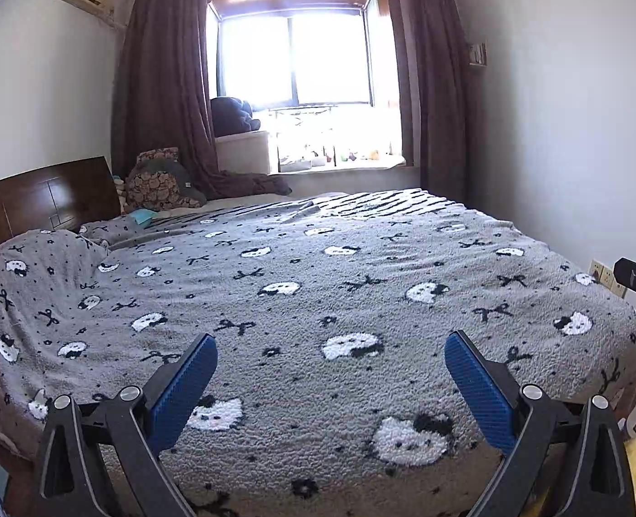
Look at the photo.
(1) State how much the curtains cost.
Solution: Can't tell from the photo.
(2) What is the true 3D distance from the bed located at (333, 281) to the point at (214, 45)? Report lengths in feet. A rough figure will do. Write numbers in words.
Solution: eight feet
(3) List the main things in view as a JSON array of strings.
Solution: ["bed", "patterned blanket", "headboard", "pillow", "curtains", "window", "wall outlets", "robot grippers"]
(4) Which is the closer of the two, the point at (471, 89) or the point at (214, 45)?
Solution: the point at (471, 89)
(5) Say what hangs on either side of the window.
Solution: Dark purplish-brown curtains.
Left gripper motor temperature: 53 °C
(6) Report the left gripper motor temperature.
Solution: The left gripper motor temperature is 53 °C.
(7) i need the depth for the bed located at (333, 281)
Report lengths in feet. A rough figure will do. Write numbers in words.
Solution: two feet
